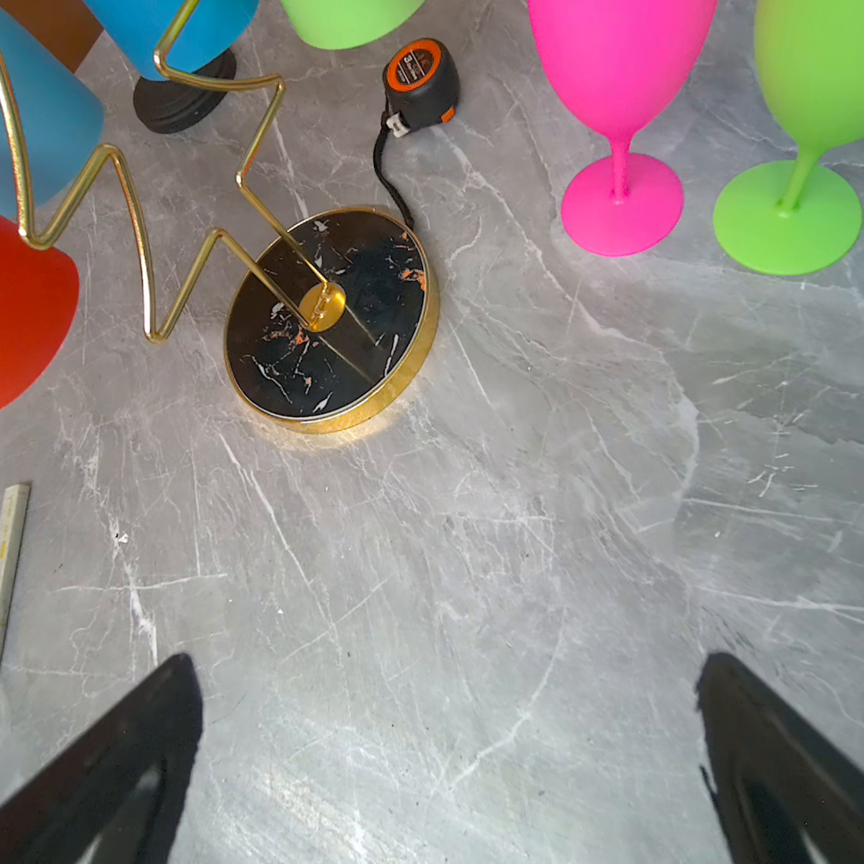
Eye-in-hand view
Relative to the hand, does the tape measure located at (422, 88) fall on the left or right?
Left.

What about the stem located at (809, 153), within 17 inches of the jaw tips? (yes/no)
Yes.

How far is the tape measure located at (422, 88) in front of your fingers, counting only the direction they point?
14.7 inches.

In this wrist-cam shot, should you move up or down to point straight at the tape measure located at (422, 88)?
Up.

